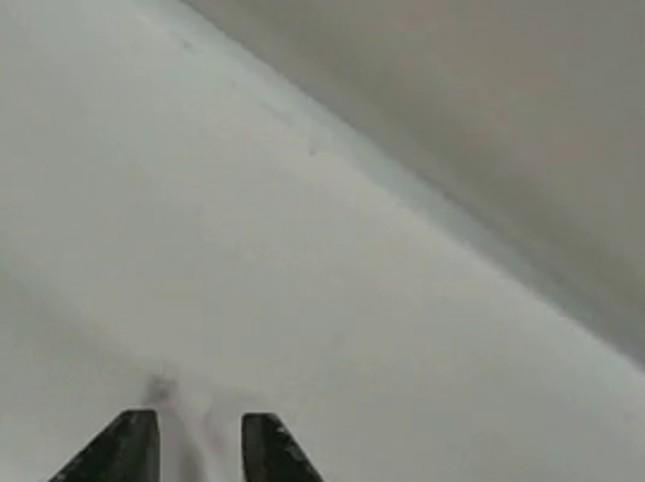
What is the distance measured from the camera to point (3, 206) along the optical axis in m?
0.305

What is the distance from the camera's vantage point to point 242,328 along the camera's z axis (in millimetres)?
360

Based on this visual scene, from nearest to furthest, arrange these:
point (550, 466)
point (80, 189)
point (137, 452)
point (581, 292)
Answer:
1. point (137, 452)
2. point (80, 189)
3. point (550, 466)
4. point (581, 292)

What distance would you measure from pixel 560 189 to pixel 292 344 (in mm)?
174

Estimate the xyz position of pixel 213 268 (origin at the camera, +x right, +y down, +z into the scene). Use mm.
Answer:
(-42, 11, 358)

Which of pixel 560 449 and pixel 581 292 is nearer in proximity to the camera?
pixel 560 449

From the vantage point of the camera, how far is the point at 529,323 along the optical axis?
0.488 meters

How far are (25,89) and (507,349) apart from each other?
0.877 feet

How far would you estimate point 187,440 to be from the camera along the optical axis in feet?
1.081

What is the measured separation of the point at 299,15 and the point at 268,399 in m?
0.160

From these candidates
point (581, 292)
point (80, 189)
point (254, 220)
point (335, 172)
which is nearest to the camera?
point (80, 189)

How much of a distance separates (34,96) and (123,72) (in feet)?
0.133

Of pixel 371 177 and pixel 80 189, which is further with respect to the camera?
pixel 371 177

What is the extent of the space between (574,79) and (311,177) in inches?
4.53

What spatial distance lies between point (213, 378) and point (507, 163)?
19.6 centimetres

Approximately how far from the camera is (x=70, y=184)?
1.063 ft

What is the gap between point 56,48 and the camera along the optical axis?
335mm

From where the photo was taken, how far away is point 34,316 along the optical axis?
0.989ft

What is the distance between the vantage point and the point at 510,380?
46.6 centimetres

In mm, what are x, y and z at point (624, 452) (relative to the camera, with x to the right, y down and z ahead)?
(164, 116, 519)

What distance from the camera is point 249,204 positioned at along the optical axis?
1.245 feet

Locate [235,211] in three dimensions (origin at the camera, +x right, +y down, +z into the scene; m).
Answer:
(-0.035, -0.012, 0.374)

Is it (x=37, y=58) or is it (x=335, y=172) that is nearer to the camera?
(x=37, y=58)
